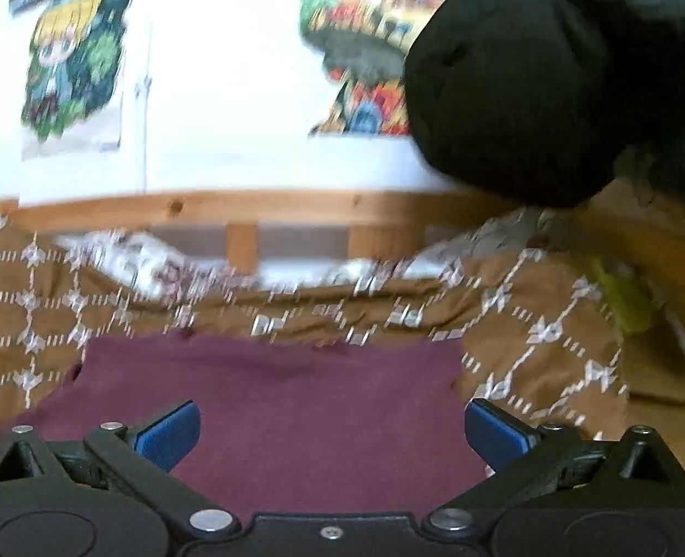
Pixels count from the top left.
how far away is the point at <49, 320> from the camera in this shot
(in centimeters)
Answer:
around 43.0 centimeters
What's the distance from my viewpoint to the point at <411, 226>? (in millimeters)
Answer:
around 620 millimeters
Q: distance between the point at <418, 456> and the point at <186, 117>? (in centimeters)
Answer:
around 63.1 centimeters
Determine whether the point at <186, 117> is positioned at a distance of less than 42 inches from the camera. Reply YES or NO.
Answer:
YES
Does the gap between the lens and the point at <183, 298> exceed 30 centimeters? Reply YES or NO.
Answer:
YES
